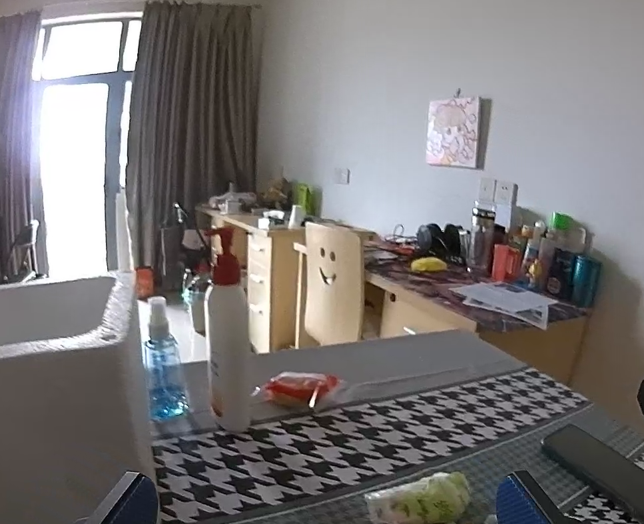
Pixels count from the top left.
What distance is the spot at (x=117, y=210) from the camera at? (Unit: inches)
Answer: That's 136.4 in.
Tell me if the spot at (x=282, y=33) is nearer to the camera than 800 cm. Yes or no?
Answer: yes
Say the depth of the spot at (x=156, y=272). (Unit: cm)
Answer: 339.0 cm, roughly.
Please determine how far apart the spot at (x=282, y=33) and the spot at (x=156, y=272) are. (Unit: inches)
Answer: I'd say 93.0 in.
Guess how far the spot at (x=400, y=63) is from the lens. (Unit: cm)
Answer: 187.5 cm from the camera.
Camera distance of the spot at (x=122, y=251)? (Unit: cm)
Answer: Its depth is about 351.6 cm.
